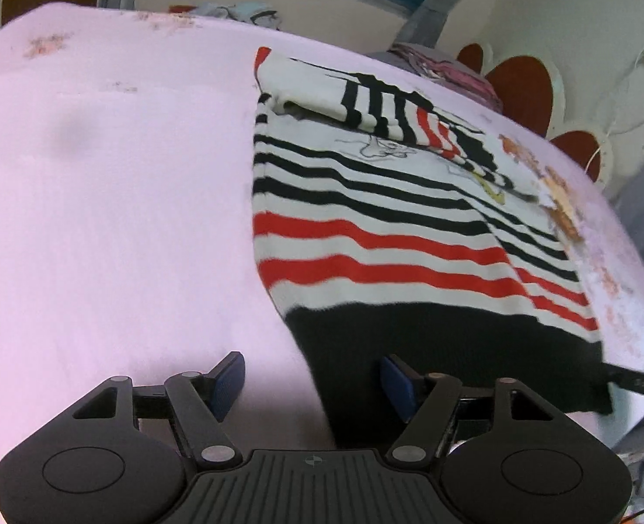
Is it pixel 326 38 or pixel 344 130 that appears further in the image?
pixel 326 38

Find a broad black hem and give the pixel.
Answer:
(430,339)

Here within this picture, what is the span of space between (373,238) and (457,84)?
1.287 metres

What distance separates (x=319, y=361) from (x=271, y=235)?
8.7cm

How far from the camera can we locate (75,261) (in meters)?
0.148

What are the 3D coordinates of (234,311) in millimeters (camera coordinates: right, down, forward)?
(-47, 26, 168)

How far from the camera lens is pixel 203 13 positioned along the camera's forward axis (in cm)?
103.9

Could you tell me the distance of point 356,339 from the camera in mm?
180

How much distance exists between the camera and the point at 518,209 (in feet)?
1.316

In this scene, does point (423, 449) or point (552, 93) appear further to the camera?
point (552, 93)

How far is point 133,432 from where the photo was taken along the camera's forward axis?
59 mm

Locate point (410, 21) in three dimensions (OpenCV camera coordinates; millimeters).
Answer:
(585, -1587, 1648)

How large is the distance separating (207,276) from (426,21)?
7.386 feet

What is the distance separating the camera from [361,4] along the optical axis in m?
1.559

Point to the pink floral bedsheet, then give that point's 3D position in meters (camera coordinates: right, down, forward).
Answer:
(110, 224), at (-0.131, -0.026, 0.172)

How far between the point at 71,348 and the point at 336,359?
139 millimetres

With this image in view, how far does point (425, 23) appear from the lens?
162.1 cm

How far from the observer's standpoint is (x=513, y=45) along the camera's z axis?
137.3 cm

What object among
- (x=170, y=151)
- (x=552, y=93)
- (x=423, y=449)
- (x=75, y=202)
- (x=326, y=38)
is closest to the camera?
(x=423, y=449)
